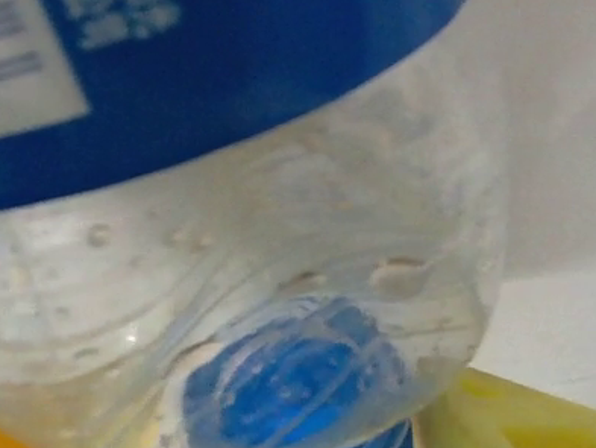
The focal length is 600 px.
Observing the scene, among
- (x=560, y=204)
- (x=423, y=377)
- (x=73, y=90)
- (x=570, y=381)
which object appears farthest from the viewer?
(x=570, y=381)

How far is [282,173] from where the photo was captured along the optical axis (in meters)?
0.063

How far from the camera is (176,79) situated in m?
0.056

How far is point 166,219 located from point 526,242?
2.64 inches

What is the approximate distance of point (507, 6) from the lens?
0.264ft

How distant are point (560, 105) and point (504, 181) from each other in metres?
0.014

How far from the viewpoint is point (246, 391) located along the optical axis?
0.218 feet

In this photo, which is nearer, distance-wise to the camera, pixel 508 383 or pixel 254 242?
pixel 254 242

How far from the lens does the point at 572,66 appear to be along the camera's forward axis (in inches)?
3.35

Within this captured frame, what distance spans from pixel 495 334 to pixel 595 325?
0.059 ft

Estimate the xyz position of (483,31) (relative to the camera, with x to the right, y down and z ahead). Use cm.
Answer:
(2.6, -2.7, 8.3)

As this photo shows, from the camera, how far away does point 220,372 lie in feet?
0.218

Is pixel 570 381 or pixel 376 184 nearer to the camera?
pixel 376 184

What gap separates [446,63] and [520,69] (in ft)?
0.043

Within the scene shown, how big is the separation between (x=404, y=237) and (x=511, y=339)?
0.055m

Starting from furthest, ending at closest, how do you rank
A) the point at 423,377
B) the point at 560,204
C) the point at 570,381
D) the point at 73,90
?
the point at 570,381
the point at 560,204
the point at 423,377
the point at 73,90

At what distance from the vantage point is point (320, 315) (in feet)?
0.223

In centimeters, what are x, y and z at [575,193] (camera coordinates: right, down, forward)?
(4.5, -0.5, 9.7)

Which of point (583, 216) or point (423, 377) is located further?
point (583, 216)

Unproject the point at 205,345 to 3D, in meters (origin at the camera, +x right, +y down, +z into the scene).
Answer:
(-0.010, 0.013, 0.065)

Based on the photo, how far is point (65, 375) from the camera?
6.5 centimetres

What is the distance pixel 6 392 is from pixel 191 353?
23 millimetres

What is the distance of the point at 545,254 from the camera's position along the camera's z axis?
0.104m
